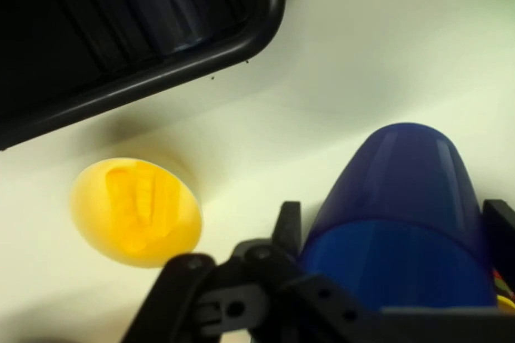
Input: Which one is more in the foreground, the blue cup at (x=404, y=187) or the small pale vessel at (x=87, y=204)? Return JSON.
Output: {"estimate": "blue cup"}
Input: Between the black tray at (x=243, y=48) and the blue cup at (x=404, y=187), what's the distance? Measure in mm. Return JSON.
Output: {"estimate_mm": 116}
Input: The small pale vessel at (x=87, y=204) width? Measure in mm. Return JSON.
Output: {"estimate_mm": 82}
